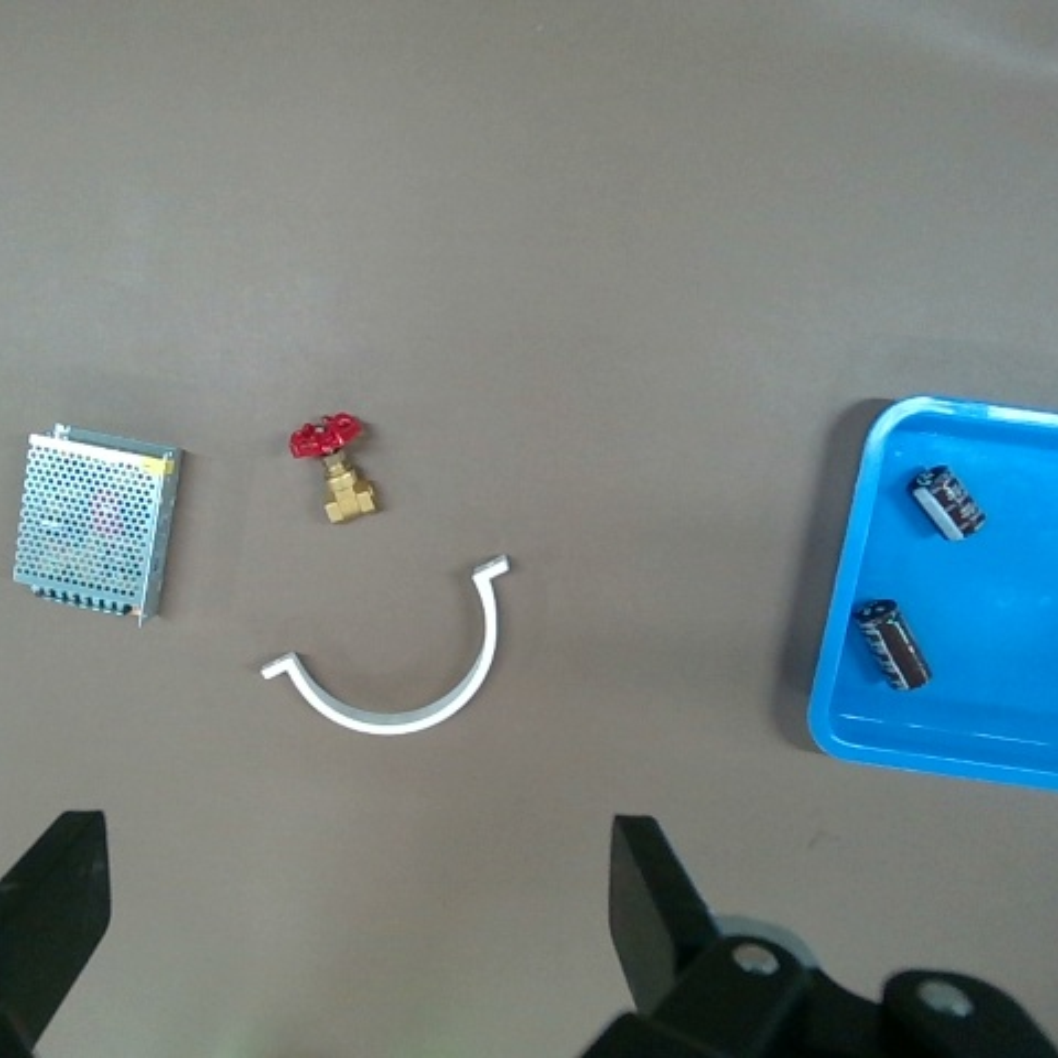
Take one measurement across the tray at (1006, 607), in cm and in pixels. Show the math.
Real span ~ 26.1 cm
Edge pixels: (956, 773), (1005, 408)
Span in pixels = sqrt((1005 - 956)**2 + (773 - 408)**2) = 368 px
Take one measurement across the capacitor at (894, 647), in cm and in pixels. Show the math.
Real span ~ 6.7 cm
Edge pixels: (870, 602), (916, 687)
Span in pixels = sqrt((916 - 870)**2 + (687 - 602)**2) = 97 px
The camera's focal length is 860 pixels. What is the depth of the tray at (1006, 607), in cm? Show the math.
Depth = focal length * real span / span in pixels = 860 * 26.1 / 368 = 61.0 cm
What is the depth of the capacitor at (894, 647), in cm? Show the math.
Depth = focal length * real span / span in pixels = 860 * 6.7 / 97 = 59.4 cm
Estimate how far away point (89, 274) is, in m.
0.619
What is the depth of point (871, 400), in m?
0.605
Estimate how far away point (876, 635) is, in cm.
60.4
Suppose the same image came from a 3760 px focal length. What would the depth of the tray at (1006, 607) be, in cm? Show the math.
Depth = focal length * real span / span in pixels = 3760 * 26.1 / 368 = 266.7 cm
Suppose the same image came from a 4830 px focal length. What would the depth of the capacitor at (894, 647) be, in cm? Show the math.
Depth = focal length * real span / span in pixels = 4830 * 6.7 / 97 = 333.6 cm
